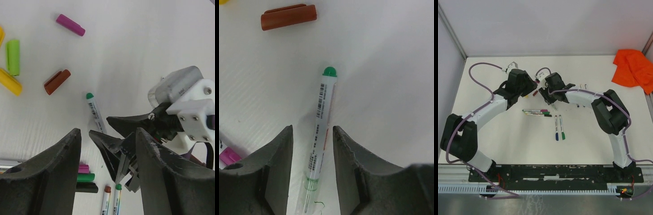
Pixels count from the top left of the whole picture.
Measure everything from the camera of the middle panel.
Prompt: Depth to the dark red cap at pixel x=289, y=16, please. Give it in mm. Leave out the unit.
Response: 141

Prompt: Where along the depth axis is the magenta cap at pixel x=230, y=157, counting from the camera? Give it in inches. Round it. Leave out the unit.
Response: 6

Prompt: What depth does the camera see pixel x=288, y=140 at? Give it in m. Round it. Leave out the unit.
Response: 0.12

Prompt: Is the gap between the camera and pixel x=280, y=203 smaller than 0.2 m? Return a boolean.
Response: True

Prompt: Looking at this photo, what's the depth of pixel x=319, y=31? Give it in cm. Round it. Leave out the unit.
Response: 15

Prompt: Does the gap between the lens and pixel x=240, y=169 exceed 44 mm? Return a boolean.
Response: True

